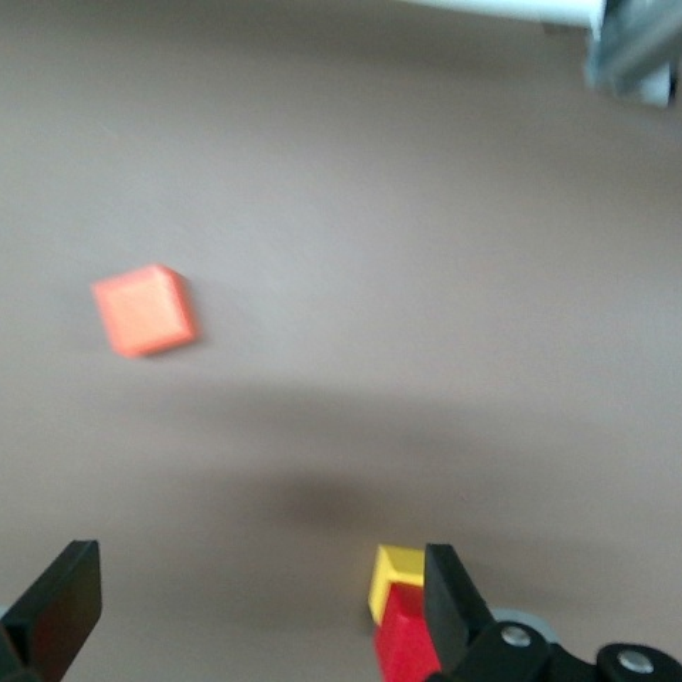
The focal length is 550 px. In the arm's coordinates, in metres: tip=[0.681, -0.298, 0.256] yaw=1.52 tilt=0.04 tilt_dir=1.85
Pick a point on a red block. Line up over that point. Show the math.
Red block: at (399, 642)
Where the gripper would land: (274, 402)
Offset right in the image ~ 0.077 m
Offset up in the image ~ -0.138 m
Image right, in the arm's axes = (cos(yaw), sin(yaw)) = (cos(1.52), sin(1.52)) = (0.051, 0.999)
Image up, in the arm's axes = (-sin(yaw), cos(yaw)) = (-0.999, 0.051)
Move = offset right * image right + offset up * image up = 0.077 * (0.051, 0.999) + (-0.138) * (-0.999, 0.051) = (0.142, 0.070) m
Goal = tip + move = (0.681, -0.298) + (0.142, 0.070) = (0.823, -0.228) m
Length of the move = sqrt(0.142**2 + 0.070**2) = 0.158 m
Lined up before moving (within 0.02 m)? 0.158 >= 0.02, so no
